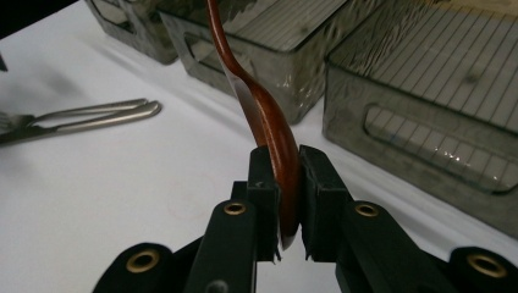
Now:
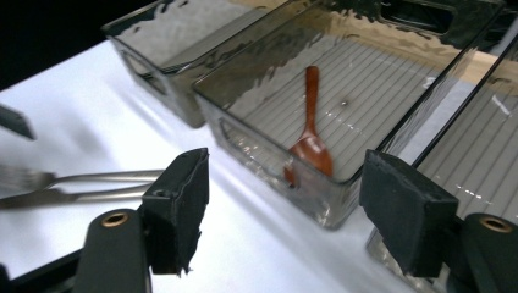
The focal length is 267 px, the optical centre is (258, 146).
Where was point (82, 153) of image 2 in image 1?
[58, 96]
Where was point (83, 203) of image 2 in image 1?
[64, 133]
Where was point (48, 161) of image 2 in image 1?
[25, 106]
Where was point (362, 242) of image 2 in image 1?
[320, 132]
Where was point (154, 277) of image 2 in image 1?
[135, 180]
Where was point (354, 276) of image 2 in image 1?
hidden
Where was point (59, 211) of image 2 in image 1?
[40, 143]
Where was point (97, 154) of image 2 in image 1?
[73, 95]
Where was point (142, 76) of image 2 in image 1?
[112, 21]
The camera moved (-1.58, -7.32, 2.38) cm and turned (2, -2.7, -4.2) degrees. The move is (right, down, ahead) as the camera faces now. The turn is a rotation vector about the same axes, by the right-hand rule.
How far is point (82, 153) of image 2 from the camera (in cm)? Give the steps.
Match in image 1: (58, 96)
Lens distortion: small
With the camera's turn undone = (58, 96) rotated by (-2, 2.7, 4.2) degrees = (82, 94)
Disparity in y = 94 - 153 = -59 px
Pixels from centre = 94 - 146 = -52 px
Depth = (focal length · move down - pixels from centre · move ahead) / disparity = (267 · (-7.32) - (-52) · 2.38) / (-59) = (-1954.44 - (-123.76)) / (-59) = -1830.68 / (-59) = 31.0 cm
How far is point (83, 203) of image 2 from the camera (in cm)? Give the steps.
Match in image 1: (64, 133)
Lens distortion: small
With the camera's turn undone = (64, 133) rotated by (-2, 2.7, 4.2) degrees = (84, 129)
Disparity in y = 129 - 203 = -74 px
Pixels from centre = 129 - 146 = -17 px
Depth = (focal length · move down - pixels from centre · move ahead) / disparity = (267 · (-7.32) - (-17) · 2.38) / (-74) = (-1954.44 - (-40.46)) / (-74) = -1913.98 / (-74) = 25.9 cm
